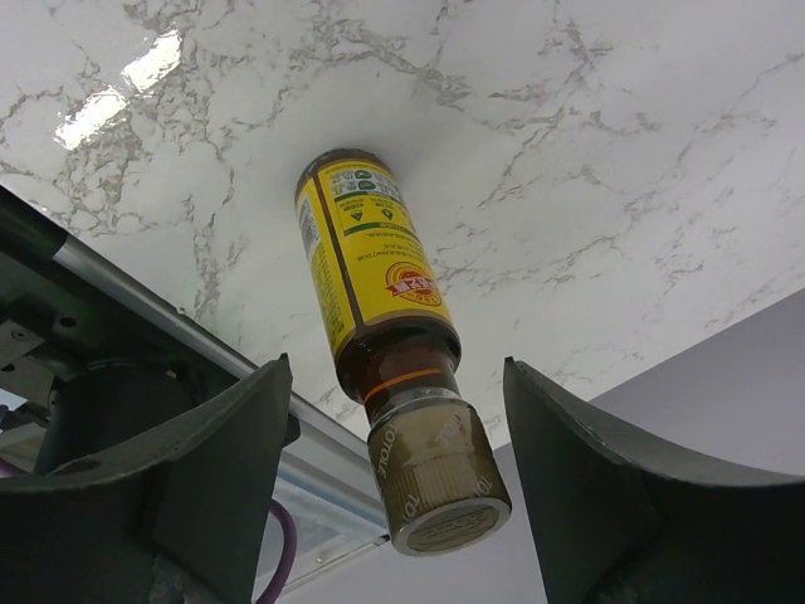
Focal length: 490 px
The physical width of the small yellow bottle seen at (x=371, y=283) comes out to 1.4 inches.
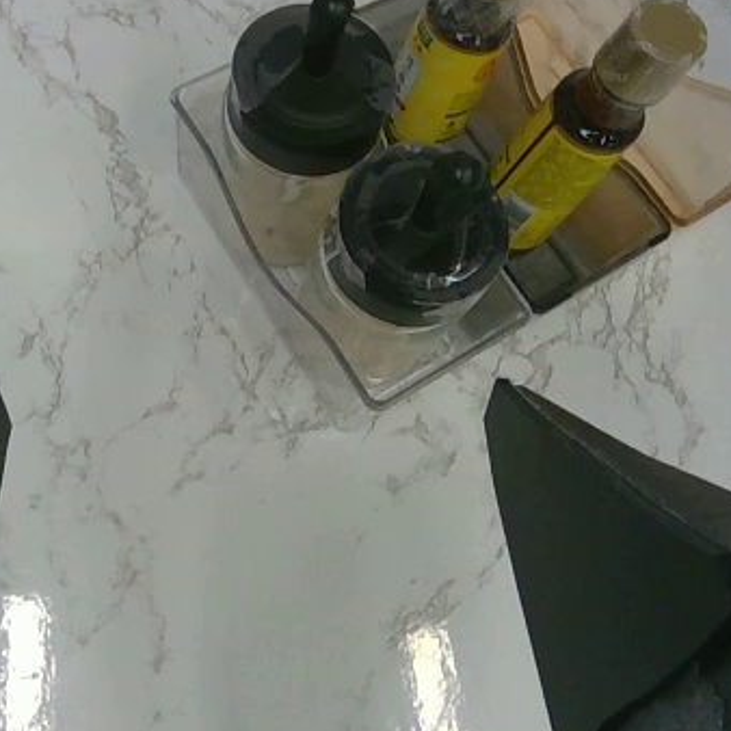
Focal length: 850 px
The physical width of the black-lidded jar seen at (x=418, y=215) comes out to 2.2 inches.
